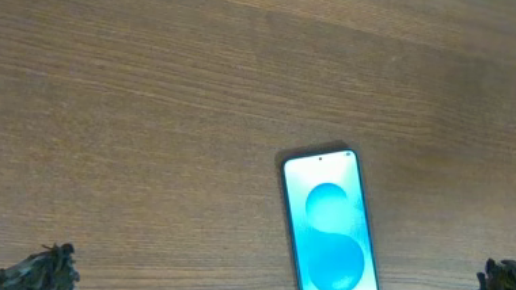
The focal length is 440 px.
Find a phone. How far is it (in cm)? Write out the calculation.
Position in the image: (333, 250)
Endpoints: (293, 246), (370, 234)
Apparent span = sqrt((370 - 293)^2 + (246 - 234)^2) = 78 px
Real span: about 7.5 cm
Depth = focal length * real span / apparent span = 440 * 7.5 / 78 = 42.3 cm
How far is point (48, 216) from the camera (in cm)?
34.5
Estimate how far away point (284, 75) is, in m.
0.418
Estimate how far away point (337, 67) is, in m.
0.436
